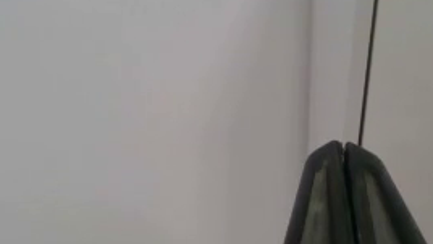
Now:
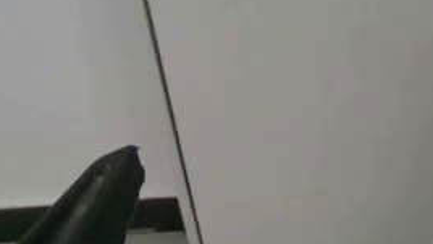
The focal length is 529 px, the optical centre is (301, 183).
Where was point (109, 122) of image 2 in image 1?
[158, 161]
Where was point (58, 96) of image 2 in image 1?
[106, 134]
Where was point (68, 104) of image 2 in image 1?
[116, 142]
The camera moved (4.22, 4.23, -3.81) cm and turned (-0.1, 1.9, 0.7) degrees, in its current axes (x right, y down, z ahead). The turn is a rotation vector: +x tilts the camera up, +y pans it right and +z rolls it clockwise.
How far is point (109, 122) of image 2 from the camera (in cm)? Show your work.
In image 1: (158, 161)
Lens distortion: small
Corrected for the turn = (158, 161) rotated by (0.1, -1.9, -0.7) degrees = (139, 162)
Shift in y = 162 − 122 = 40 px
Pixels from centre = 162 − 183 = -21 px
Depth = (focal length × move down − pixels from centre × move ahead) ÷ shift = (529 × 4.23 − (-21) × (-3.81)) ÷ 40 = (2237.67 − 80.01) ÷ 40 = 2157.66 ÷ 40 = 53.9 cm
